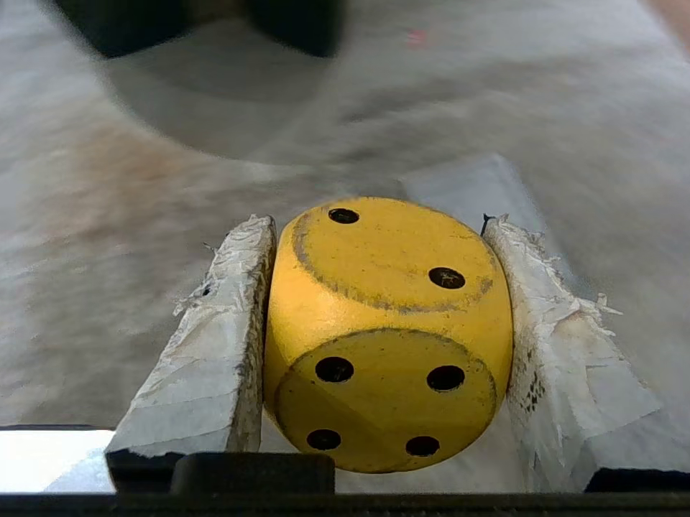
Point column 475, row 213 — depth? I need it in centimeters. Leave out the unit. 78.3
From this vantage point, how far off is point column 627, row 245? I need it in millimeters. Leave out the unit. 742
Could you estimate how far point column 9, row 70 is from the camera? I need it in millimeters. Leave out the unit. 1051
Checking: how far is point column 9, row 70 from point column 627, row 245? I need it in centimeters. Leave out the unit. 132.5
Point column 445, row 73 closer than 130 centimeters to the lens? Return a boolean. True
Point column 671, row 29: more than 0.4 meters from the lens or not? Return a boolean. True
